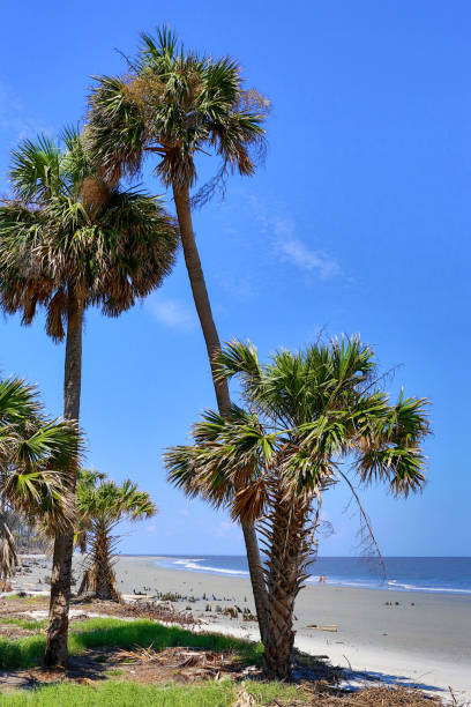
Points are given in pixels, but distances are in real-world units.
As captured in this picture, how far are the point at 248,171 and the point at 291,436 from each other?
600 cm

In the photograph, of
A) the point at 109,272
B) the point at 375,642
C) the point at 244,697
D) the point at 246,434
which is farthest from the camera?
the point at 375,642

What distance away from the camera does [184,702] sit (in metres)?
8.18

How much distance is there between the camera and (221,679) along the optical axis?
9.85 metres

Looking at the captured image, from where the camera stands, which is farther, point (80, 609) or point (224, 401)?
point (80, 609)

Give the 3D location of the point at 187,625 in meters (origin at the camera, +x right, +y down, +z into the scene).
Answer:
(-1.29, 7.34, 16.72)

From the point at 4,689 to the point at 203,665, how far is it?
3401 mm

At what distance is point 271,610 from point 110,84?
33.5ft

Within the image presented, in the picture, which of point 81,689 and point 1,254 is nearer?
point 81,689

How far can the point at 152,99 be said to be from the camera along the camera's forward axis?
11945 mm

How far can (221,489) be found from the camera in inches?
410

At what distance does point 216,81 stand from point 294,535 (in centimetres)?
882

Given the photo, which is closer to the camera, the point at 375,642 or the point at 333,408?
the point at 333,408

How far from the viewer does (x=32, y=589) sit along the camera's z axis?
1069 inches

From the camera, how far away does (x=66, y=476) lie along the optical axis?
10469mm

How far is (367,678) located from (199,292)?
8.01 meters

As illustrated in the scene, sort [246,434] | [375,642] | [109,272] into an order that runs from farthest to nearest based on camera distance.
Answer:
[375,642]
[109,272]
[246,434]

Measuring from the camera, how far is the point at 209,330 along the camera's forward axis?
12836mm

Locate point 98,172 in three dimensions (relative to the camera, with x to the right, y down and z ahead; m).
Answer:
(-2.64, -3.49, 11.96)

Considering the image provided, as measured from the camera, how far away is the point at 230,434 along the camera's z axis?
1034 centimetres

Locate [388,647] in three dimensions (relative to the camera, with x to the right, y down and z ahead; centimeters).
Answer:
(423, 812, 1712)

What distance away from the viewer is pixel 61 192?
1223 centimetres

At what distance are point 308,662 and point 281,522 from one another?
3.63 metres
